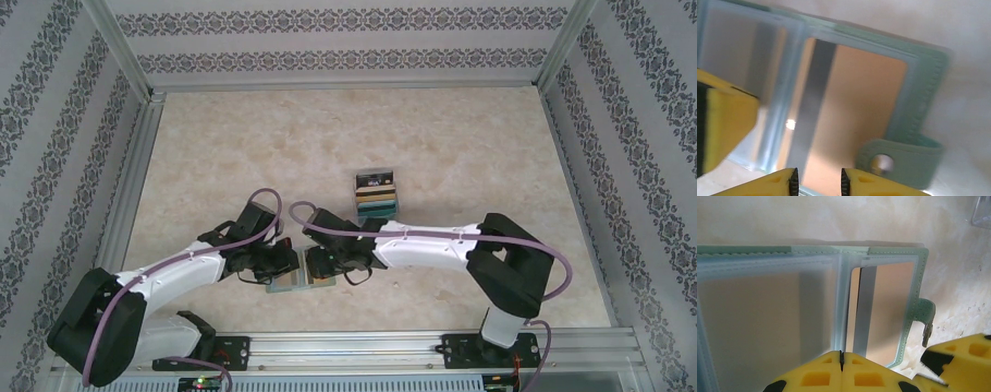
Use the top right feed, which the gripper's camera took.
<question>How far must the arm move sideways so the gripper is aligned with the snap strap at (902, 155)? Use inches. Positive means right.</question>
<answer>+1.7</answer>
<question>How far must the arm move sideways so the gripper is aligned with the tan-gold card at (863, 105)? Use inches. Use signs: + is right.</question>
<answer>+0.9</answer>
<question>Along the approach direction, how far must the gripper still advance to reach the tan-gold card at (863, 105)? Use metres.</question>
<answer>0.036</answer>
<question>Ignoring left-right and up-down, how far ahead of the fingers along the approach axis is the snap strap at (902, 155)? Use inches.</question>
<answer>0.7</answer>
